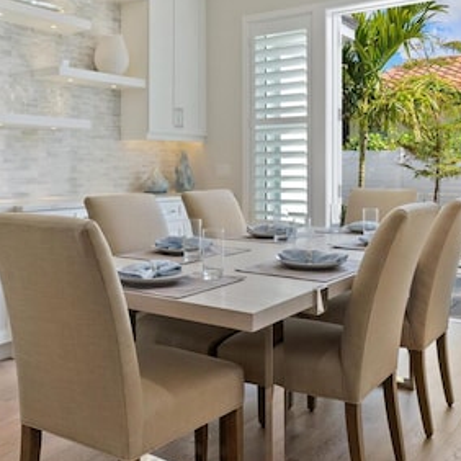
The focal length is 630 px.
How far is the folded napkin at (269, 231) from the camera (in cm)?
309.8
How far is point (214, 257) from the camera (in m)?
2.398
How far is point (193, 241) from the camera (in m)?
2.461
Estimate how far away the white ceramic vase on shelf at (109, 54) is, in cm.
477.3
